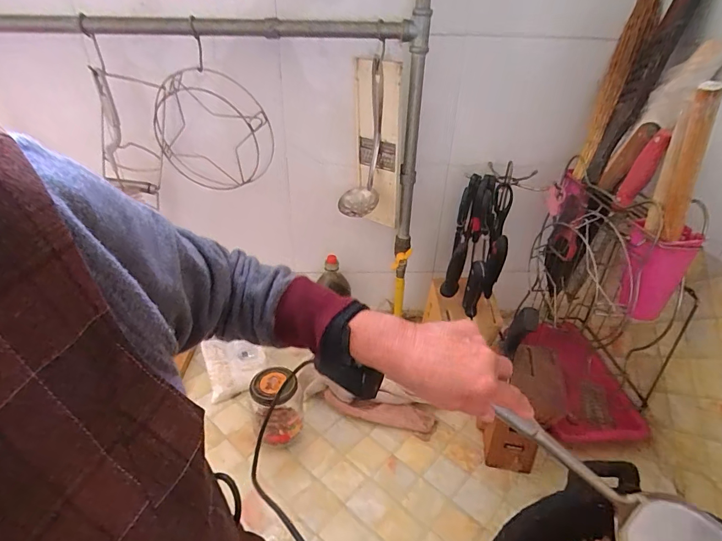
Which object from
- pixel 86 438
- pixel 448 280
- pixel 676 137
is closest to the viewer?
pixel 86 438

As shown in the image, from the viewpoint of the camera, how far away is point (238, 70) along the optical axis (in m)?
0.70

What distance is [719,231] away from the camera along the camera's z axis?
1.745 feet

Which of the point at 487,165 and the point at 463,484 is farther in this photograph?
the point at 487,165

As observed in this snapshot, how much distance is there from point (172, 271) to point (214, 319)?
0.09 metres

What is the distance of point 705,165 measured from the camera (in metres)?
0.55

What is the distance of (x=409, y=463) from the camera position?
25.24 inches

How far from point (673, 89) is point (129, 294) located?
0.69m

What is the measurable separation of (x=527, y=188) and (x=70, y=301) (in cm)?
67.2

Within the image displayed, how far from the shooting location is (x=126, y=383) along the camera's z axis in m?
0.20

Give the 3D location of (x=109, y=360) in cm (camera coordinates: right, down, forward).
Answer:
(-11.7, 4.2, 18.9)

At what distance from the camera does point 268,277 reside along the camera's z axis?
1.305 ft

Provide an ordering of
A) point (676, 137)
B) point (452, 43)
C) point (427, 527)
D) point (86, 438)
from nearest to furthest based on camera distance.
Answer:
point (86, 438)
point (676, 137)
point (427, 527)
point (452, 43)

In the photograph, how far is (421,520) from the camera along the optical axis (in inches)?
22.61

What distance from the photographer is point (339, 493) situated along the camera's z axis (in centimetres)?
60.8

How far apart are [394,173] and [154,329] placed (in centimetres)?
53.1

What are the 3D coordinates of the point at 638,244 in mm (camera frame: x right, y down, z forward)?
(343, -32, 504)

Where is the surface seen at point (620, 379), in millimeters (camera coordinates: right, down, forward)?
(437, 183, 686)

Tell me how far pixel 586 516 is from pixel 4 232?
23.30 inches

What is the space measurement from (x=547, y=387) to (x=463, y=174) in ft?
1.24

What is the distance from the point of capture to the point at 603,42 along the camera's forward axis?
2.157 ft

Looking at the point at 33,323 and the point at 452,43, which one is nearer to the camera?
the point at 33,323

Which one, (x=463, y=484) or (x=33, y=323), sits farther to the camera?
(x=463, y=484)
